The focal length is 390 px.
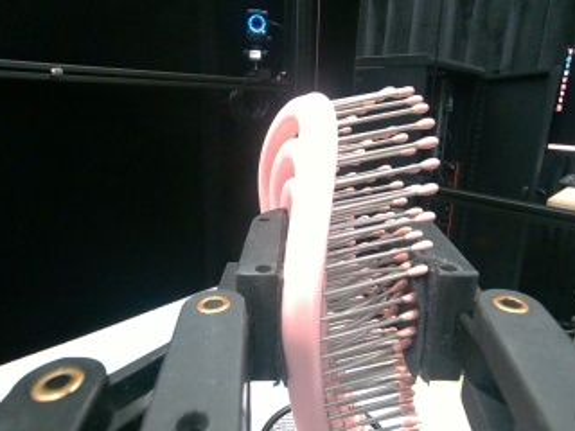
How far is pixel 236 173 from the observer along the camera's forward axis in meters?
1.431

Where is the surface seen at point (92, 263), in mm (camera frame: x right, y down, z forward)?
(-573, 140, 1168)

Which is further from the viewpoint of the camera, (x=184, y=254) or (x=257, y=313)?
(x=184, y=254)

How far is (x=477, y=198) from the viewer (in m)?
1.019

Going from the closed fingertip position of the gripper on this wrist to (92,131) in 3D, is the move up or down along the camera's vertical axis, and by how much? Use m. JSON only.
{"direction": "up", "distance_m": 0.236}

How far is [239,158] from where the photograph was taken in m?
1.429

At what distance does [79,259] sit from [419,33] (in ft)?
6.073

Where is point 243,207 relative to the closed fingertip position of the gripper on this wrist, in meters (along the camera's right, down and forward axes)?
(-0.179, -0.039, 1.377)

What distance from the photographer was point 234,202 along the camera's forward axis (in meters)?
1.455

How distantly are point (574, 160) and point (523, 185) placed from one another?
0.767 ft

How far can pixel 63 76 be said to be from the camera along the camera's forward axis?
94.2 centimetres

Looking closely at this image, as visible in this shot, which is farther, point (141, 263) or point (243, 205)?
point (243, 205)

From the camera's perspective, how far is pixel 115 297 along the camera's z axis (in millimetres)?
1242

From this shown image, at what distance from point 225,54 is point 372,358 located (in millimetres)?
1316

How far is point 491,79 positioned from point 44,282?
1.799 m

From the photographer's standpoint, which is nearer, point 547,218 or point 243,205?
point 547,218

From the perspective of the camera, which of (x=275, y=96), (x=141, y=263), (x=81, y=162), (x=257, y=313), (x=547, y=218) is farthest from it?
(x=275, y=96)

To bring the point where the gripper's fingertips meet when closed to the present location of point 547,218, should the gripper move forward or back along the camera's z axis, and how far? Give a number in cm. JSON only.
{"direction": "forward", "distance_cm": 79.7}

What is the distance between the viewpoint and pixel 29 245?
1044 millimetres

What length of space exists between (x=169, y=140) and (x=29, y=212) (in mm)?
429

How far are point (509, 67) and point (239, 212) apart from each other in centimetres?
141.3

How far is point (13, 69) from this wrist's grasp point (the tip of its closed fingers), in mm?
1058

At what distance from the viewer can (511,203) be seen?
96.0 centimetres

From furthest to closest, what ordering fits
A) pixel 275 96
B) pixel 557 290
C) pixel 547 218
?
1. pixel 557 290
2. pixel 275 96
3. pixel 547 218

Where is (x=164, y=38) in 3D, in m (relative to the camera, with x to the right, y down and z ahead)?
(-0.351, -0.507, 1.129)

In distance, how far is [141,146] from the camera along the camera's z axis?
1182 mm

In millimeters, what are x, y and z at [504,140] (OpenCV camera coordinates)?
(878, -302, 1539)
